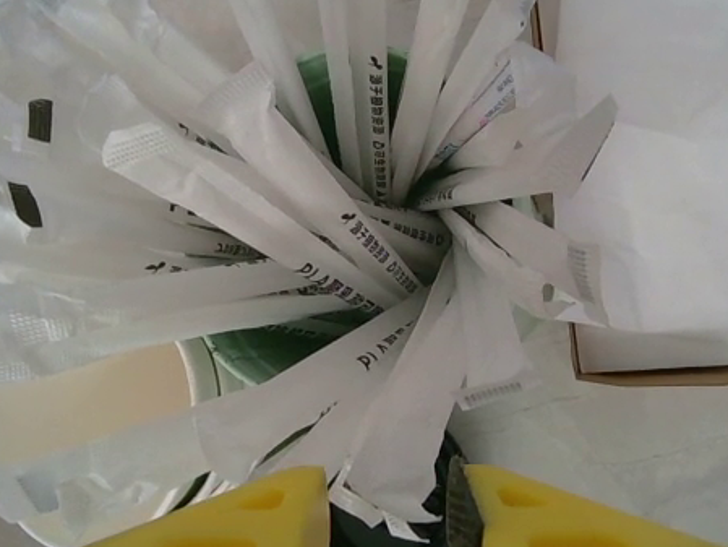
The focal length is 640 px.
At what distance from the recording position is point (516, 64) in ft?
0.402

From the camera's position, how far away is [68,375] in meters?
0.212

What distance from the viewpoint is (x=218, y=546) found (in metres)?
0.068

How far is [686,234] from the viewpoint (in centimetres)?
25.3

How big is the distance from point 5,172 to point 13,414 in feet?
0.394

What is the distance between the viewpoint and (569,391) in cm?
30.4

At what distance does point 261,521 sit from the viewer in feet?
0.231

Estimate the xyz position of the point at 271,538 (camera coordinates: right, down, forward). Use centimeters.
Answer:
(-1.0, 2.8, 6.7)

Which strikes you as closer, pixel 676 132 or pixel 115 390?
pixel 115 390

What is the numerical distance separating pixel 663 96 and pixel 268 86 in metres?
0.205

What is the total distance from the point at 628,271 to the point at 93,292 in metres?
0.206

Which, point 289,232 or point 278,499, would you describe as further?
point 289,232

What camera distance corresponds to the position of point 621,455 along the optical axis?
11.62 inches

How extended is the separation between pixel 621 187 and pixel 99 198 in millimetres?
203

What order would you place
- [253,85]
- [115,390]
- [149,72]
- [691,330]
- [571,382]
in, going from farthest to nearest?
[571,382], [691,330], [115,390], [149,72], [253,85]

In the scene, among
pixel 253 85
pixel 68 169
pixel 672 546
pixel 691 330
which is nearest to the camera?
pixel 672 546

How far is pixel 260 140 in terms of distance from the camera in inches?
4.52

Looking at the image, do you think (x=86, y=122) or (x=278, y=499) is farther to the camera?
(x=86, y=122)

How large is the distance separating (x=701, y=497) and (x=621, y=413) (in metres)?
0.049

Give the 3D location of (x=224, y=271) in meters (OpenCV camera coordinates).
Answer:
(-0.034, 0.000, 0.157)

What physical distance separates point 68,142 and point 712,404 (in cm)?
27.9

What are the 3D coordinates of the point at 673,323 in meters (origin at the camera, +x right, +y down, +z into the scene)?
(0.124, 0.020, 0.252)

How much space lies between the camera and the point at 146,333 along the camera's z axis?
14.4 centimetres
